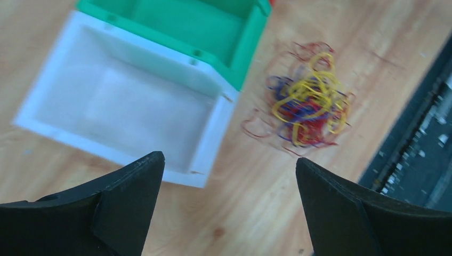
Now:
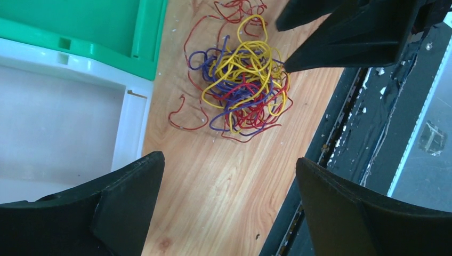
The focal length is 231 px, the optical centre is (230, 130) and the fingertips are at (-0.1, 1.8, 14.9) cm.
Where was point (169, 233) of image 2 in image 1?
[224, 223]
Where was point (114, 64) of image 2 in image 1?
[220, 72]
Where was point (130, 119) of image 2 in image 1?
[219, 115]
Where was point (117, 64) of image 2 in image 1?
[222, 72]
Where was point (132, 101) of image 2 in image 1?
[223, 102]
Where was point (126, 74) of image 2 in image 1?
[224, 81]
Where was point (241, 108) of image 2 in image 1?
[303, 124]
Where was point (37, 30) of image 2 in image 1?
[181, 42]
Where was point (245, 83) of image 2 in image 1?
[310, 103]
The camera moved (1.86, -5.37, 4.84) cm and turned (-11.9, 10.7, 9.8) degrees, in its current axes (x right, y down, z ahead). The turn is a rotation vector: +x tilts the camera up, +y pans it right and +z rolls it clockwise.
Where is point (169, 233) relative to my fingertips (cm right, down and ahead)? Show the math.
Match in image 1: (224, 223)
Lens distortion: small
With the camera's turn undone = (224, 223) rotated by (11.9, -10.7, -9.8) degrees = (193, 175)
Disparity in y = 175 − 233 = -58 px
Pixels from centre = 175 − 130 = 45 px
Depth = (focal length × move down − pixels from centre × move ahead) / disparity = (231 × (-5.37) − 45 × 4.84) / (-58) = (-1240.47 − 217.8) / (-58) = -1458.27 / (-58) = 25.1 cm
Right of the camera = (x − centre x) × depth / focal length = (169 − 230) × 25.1 / 231 = -6.6 cm
Down from the camera = (y − centre y) × depth / focal length = (233 − 130) × 25.1 / 231 = 11.2 cm
Offset = (right, down, depth) − fingertips = (-6.6, 11.2, 25.1) − (-0.1, 1.8, 14.9) = (-6.5, 9.4, 10.2) cm
Is that point where the fingertips would close? no
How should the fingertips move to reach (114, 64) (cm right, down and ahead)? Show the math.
Match in image 1: (220, 72)
Lens distortion: small
With the camera's turn undone = (220, 72) rotated by (11.9, -10.7, -9.8) degrees = (158, 22)
Disparity in x = 158 − 114 = 44 px
Pixels from centre = 158 − 230 = -72 px
Depth = (focal length × move right − pixels from centre × move ahead) / disparity = (231 × 1.86 − (-72) × 4.84) / 44 = (429.66 − (-348.48)) / 44 = 778.14 / 44 = 17.7 cm
Right of the camera = (x − centre x) × depth / focal length = (114 − 230) × 17.7 / 231 = -8.9 cm
Down from the camera = (y − centre y) × depth / focal length = (64 − 130) × 17.7 / 231 = -5.1 cm
Offset = (right, down, depth) − fingertips = (-8.9, -5.1, 17.7) − (-0.1, 1.8, 14.9) = (-8.8, -6.9, 2.8) cm
Is that point where the fingertips would close? no
